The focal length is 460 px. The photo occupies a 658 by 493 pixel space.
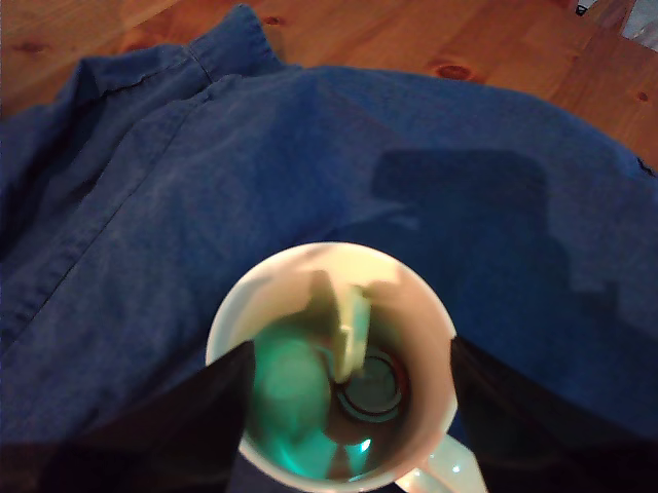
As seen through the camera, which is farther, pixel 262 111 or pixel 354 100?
pixel 354 100

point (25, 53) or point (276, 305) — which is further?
point (25, 53)

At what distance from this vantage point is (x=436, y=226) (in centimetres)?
26.6

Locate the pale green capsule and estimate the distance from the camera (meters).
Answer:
(350,326), 0.181 meters

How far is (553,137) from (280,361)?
21.2 centimetres

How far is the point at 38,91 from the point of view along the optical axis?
29.5 cm

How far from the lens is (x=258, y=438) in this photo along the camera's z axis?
0.142 meters

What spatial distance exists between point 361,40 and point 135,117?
190 mm

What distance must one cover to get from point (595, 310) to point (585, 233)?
0.144 ft

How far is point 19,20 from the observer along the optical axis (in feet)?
1.082

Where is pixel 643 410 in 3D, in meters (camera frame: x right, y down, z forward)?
(0.148, 0.076, 0.222)

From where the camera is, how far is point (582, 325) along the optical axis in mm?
241

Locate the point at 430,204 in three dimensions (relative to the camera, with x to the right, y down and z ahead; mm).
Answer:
(57, -27, 271)

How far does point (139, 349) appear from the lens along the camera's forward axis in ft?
0.577

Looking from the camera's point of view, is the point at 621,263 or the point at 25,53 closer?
the point at 621,263

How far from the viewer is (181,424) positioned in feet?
0.277

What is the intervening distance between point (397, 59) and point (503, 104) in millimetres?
107

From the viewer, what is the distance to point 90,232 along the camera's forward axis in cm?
20.8
